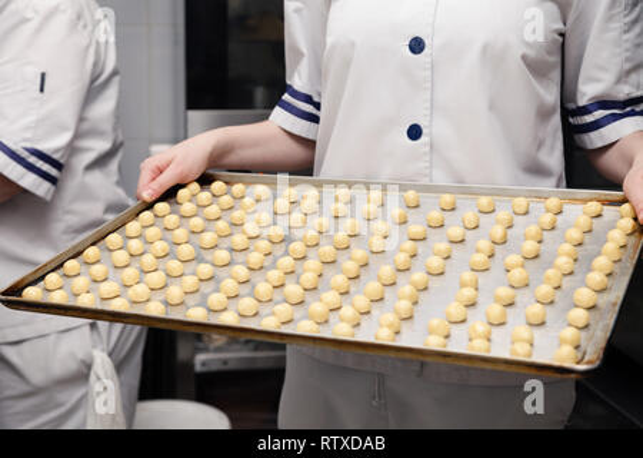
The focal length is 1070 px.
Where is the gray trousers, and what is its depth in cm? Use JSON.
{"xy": [407, 401], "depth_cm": 135.7}
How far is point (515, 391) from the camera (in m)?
1.337
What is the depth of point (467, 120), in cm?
136.8
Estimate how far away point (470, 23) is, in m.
1.343
